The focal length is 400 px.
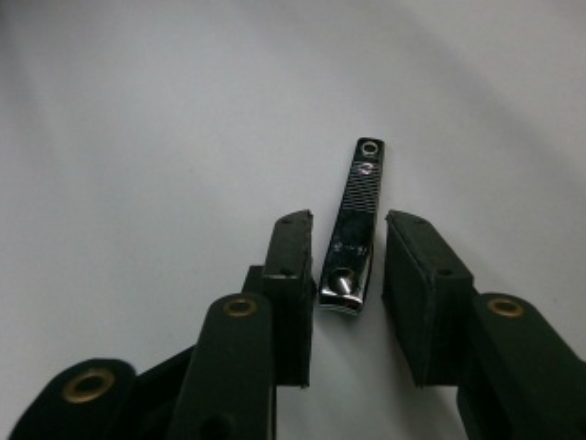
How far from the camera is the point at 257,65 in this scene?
0.150m

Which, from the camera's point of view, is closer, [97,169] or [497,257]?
[497,257]

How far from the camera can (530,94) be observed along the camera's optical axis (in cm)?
13.1

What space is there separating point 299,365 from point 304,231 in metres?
0.028

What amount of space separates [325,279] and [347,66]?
0.084 meters

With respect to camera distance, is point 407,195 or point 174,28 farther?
point 174,28

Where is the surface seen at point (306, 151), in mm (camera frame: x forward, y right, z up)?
(130, 5, 22)

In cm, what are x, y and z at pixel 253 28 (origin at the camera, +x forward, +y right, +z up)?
(15.9, -1.5, 7.6)

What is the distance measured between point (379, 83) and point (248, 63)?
50 mm

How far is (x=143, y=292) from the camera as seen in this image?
0.115 metres

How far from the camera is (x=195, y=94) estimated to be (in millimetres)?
147

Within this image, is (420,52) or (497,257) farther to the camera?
(420,52)

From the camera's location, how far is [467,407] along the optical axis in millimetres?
64

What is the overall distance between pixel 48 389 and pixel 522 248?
0.112m

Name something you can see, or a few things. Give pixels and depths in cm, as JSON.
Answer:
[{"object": "nail clipper", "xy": [352, 224], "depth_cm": 9.2}]

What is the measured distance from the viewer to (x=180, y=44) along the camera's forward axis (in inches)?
6.26

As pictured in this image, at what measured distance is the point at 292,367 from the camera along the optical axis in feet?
0.244

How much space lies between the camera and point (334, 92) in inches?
5.53
